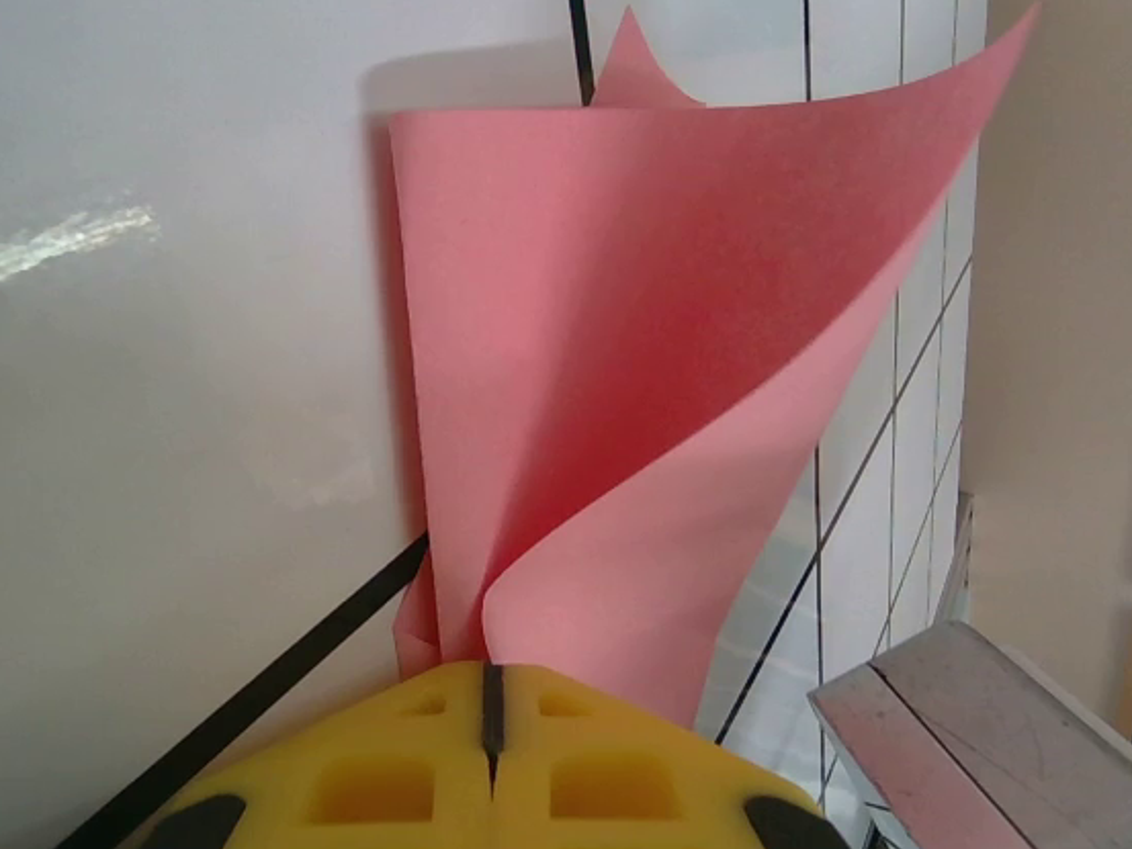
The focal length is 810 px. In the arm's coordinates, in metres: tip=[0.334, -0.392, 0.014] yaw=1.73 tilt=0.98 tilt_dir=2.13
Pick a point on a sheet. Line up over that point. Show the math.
Sheet: pixel (649, 385)
Going straight down, the gripper lands at: (442, 686)
Error right in the image ≈ 0.022 m
Error up in the image ≈ 0.036 m
Image right, in the arm's axes = (cos(yaw), sin(yaw)) = (cos(1.73), sin(1.73)) = (-0.159, 0.987)
Image up, in the arm's axes = (-sin(yaw), cos(yaw)) = (-0.987, -0.159)
Move = error right × image right + error up × image up = 0.022 × (-0.159, 0.987) + 0.036 × (-0.987, -0.159) = (-0.039, 0.016) m
Goal = tip + move = (0.334, -0.392) + (-0.039, 0.016) = (0.295, -0.376) m
Length of the move = √((-0.039)² + 0.016²) = 0.042 m
Lined up before moving (within 0.02 m)? 0.042 ≥ 0.02, so no
